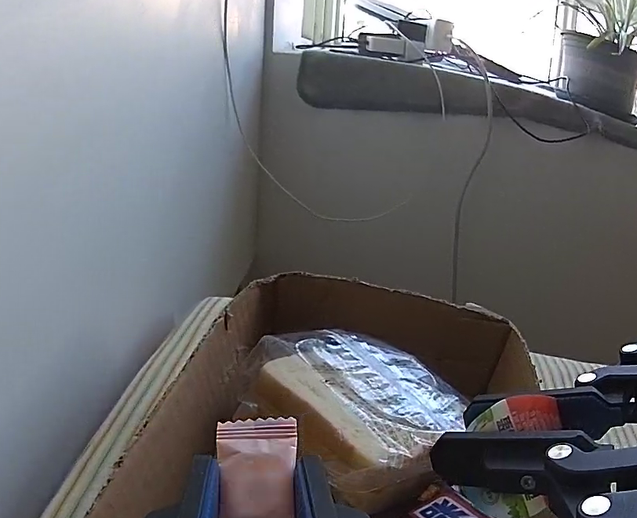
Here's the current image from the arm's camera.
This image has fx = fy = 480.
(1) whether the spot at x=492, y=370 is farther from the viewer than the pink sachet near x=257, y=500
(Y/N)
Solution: Y
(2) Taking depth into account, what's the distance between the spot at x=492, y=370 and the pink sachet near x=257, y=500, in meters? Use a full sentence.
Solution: Measured point to point, the spot at x=492, y=370 and the pink sachet near x=257, y=500 are 0.228 meters apart.
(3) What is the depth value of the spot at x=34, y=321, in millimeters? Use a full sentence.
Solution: The camera sees the spot at x=34, y=321 at a depth of 207 millimeters.
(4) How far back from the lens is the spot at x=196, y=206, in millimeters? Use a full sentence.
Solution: In camera coordinates, the spot at x=196, y=206 has a depth of 446 millimeters.
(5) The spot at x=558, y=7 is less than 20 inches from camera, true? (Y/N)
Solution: N
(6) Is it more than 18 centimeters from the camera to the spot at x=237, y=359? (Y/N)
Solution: Y
